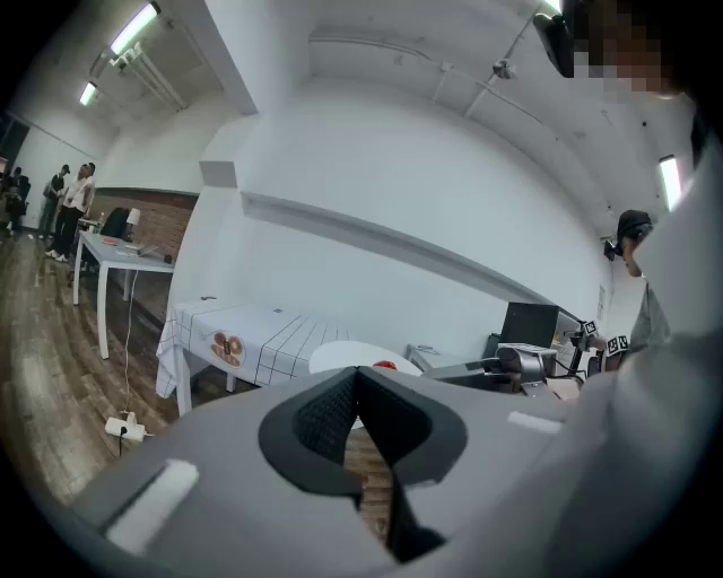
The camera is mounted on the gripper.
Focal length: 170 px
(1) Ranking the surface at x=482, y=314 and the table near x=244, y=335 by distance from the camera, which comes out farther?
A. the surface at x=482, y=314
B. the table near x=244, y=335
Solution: A. the surface at x=482, y=314
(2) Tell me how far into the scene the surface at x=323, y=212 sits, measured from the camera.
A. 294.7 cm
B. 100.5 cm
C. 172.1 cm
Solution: B. 100.5 cm
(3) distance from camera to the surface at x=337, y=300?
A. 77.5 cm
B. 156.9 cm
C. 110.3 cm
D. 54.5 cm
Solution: C. 110.3 cm
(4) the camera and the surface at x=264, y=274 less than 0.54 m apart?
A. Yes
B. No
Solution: B. No
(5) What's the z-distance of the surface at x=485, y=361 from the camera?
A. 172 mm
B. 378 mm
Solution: A. 172 mm
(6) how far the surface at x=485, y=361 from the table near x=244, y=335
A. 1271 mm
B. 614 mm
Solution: B. 614 mm
